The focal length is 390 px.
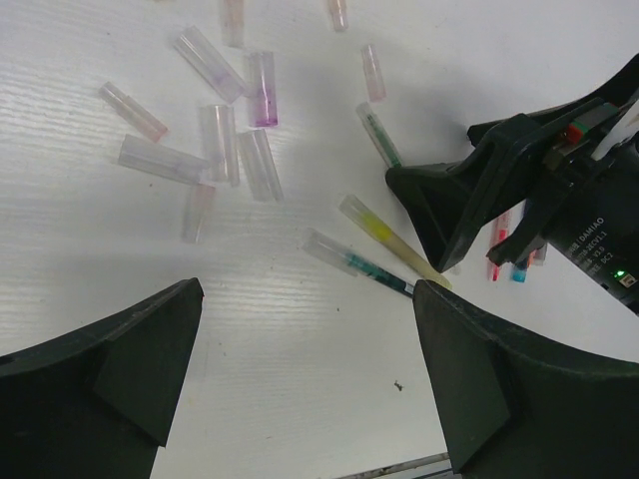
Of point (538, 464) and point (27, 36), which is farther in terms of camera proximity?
point (27, 36)

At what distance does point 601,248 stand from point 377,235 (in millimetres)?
127

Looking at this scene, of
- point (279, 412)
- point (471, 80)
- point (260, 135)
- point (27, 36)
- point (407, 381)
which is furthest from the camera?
point (407, 381)

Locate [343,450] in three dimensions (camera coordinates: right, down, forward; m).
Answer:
(0.016, 0.155, 0.292)

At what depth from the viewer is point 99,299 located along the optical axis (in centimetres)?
19.9

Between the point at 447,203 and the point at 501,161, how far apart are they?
6.3 centimetres

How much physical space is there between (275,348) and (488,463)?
0.178m

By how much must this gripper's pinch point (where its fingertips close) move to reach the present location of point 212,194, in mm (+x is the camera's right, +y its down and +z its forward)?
(-55, -44, 67)

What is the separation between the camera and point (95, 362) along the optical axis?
0.269ft

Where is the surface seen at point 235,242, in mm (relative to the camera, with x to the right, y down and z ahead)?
(-51, -1, 227)

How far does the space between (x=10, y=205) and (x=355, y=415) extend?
0.823 ft

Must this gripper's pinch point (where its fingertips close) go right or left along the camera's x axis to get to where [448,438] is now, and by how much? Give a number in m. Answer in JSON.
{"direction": "right", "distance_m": 0.043}

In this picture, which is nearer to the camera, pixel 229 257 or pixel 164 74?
pixel 164 74

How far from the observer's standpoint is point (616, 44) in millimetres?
363

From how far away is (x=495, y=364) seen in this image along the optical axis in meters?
0.082

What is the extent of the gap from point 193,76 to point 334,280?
14.8 cm

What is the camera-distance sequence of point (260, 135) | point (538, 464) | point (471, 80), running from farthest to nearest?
point (471, 80), point (260, 135), point (538, 464)

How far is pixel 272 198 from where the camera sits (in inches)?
9.16

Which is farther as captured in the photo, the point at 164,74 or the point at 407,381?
the point at 407,381

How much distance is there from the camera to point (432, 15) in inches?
10.40

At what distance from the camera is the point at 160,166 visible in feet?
0.661

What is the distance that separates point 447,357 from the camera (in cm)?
11.4

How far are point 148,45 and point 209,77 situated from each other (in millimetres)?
31

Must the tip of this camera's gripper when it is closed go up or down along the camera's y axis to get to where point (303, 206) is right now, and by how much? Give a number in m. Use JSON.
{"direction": "up", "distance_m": 0.040}

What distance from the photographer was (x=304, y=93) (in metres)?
0.231

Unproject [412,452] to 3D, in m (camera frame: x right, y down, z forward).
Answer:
(0.077, 0.176, 0.328)

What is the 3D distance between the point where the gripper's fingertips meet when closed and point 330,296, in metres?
0.116
